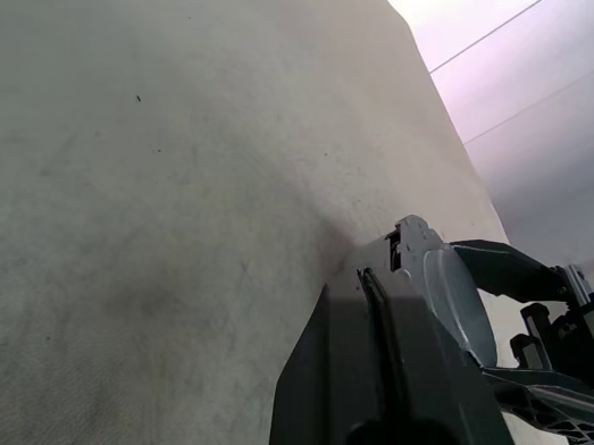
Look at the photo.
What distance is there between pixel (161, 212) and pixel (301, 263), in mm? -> roughly 70 millimeters
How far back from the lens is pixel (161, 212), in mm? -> roughly 149 millimeters
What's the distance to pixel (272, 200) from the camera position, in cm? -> roughly 20.3 centimeters
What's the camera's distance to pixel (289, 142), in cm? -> roughly 24.4 centimeters
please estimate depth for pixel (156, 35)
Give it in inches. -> roughly 7.7 inches
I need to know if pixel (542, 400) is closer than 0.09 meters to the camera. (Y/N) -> N
